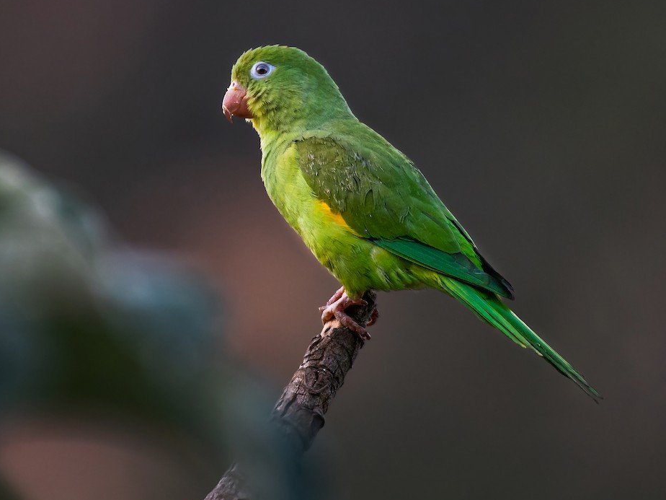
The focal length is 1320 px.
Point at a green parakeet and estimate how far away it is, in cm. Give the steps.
Position in the image: (362, 199)
Edges: (233, 69), (596, 399)
Size in the image = √((596 − 233)² + (399 − 69)²) = 491 px
Actual size ≈ 21.5 cm
Distance = focal length × actual size ÷ size in the image = 1320 × 21.5 ÷ 491 = 57.8 cm
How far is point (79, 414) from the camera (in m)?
0.26
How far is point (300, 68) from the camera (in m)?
0.63
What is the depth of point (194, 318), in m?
0.27
